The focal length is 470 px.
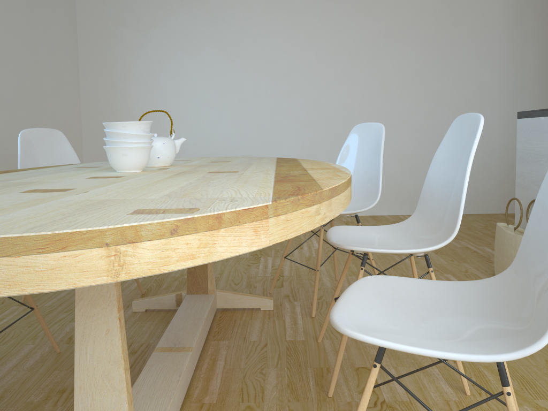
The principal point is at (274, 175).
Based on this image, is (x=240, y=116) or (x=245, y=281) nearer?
(x=245, y=281)

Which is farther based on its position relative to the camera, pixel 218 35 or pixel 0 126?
pixel 218 35

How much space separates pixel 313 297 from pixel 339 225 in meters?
2.31

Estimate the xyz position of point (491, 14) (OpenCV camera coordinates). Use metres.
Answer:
(2.20, -1.63, 4.79)

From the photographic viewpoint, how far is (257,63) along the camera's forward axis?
4.86m

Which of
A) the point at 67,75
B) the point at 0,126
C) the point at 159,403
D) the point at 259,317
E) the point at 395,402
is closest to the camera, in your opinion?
the point at 159,403

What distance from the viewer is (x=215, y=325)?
2109mm

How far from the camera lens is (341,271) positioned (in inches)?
115

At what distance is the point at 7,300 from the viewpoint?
2.48m

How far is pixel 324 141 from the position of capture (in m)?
4.91

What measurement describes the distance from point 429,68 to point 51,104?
3674 millimetres

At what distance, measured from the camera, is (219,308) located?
231 centimetres

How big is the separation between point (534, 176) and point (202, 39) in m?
3.45

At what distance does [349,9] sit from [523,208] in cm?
294

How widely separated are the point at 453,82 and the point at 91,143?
3.78 metres

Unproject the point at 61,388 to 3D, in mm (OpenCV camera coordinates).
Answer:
(-713, 714, 1587)

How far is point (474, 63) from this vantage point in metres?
4.83

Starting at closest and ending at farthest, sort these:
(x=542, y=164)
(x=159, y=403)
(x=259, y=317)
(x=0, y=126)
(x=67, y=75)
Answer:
1. (x=159, y=403)
2. (x=259, y=317)
3. (x=542, y=164)
4. (x=0, y=126)
5. (x=67, y=75)

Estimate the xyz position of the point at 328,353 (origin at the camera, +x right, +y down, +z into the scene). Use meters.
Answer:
(0.21, 0.68, 1.81)

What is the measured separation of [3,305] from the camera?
2.40 metres

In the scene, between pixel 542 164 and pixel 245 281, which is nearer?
pixel 542 164

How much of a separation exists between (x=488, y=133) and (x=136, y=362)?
430 cm

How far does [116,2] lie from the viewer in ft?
15.8
